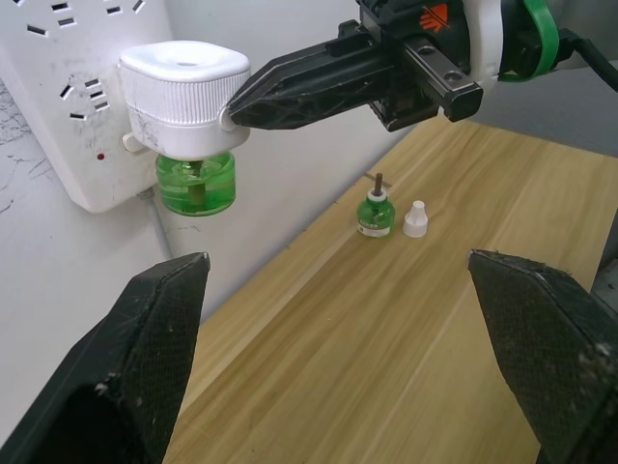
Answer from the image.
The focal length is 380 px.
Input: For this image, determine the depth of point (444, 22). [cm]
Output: 15.4 cm
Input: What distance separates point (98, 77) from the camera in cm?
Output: 18.5 cm
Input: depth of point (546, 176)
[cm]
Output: 50.7 cm
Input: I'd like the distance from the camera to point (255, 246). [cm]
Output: 41.0 cm
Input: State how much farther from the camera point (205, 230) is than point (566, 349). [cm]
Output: 26.9 cm
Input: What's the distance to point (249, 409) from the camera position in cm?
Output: 30.9 cm
